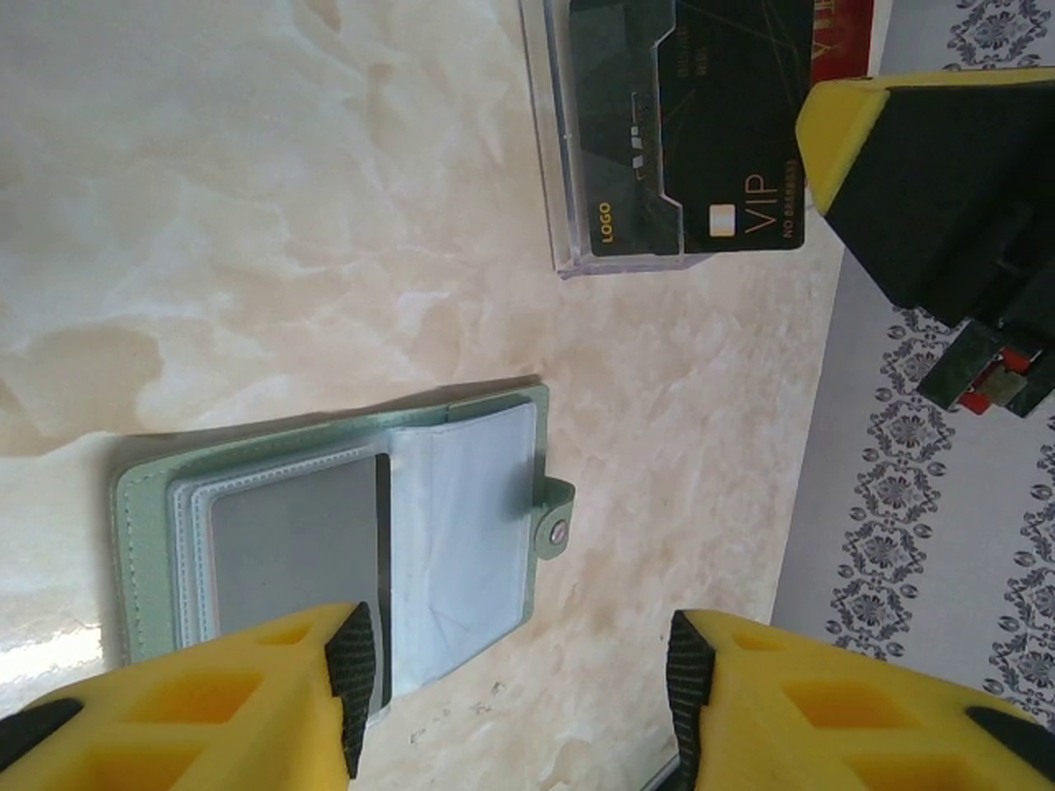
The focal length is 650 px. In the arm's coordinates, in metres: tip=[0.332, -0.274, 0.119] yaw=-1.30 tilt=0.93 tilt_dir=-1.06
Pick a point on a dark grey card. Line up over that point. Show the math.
Dark grey card: at (305, 546)
Spot straight below the gripper: (203, 484)
Error right in the picture: about 0.023 m
Error up in the picture: about -0.025 m
Picture right, in the arm's axes = (cos(yaw), sin(yaw)) = (cos(-1.30), sin(-1.30)) = (0.267, -0.964)
Picture up, in the arm's axes = (-sin(yaw), cos(yaw)) = (0.964, 0.267)
Move = error right * picture right + error up * picture up = 0.023 * (0.267, -0.964) + (-0.025) * (0.964, 0.267) = (-0.018, -0.029) m
New position = tip + move = (0.332, -0.274) + (-0.018, -0.029) = (0.314, -0.303) m
Distance to move = sqrt((-0.018)^2 + (-0.029)^2) = 0.034 m
Lined up before moving (within 0.02 m)? 0.034 >= 0.02, so no
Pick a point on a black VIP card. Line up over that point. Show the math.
Black VIP card: at (726, 116)
Spot straight below the gripper: (203, 484)
Error right in the picture: about 0.162 m
Error up in the picture: about 0.094 m
Picture right, in the arm's axes = (cos(yaw), sin(yaw)) = (cos(-1.30), sin(-1.30)) = (0.267, -0.964)
Picture up, in the arm's axes = (-sin(yaw), cos(yaw)) = (0.964, 0.267)
Move = error right * picture right + error up * picture up = 0.162 * (0.267, -0.964) + 0.094 * (0.964, 0.267) = (0.134, -0.131) m
New position = tip + move = (0.332, -0.274) + (0.134, -0.131) = (0.466, -0.405) m
Distance to move = sqrt(0.134^2 + (-0.131)^2) = 0.187 m
Lined up before moving (within 0.02 m)? 0.187 >= 0.02, so no
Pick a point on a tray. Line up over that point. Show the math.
Tray: at (569, 198)
Spot straight below the gripper: (203, 484)
Error right in the picture: about 0.152 m
Error up in the picture: about 0.068 m
Picture right, in the arm's axes = (cos(yaw), sin(yaw)) = (cos(-1.30), sin(-1.30)) = (0.267, -0.964)
Picture up, in the arm's axes = (-sin(yaw), cos(yaw)) = (0.964, 0.267)
Move = error right * picture right + error up * picture up = 0.152 * (0.267, -0.964) + 0.068 * (0.964, 0.267) = (0.106, -0.128) m
New position = tip + move = (0.332, -0.274) + (0.106, -0.128) = (0.438, -0.402) m
Distance to move = sqrt(0.106^2 + (-0.128)^2) = 0.166 m
Lined up before moving (within 0.02 m)? 0.166 >= 0.02, so no
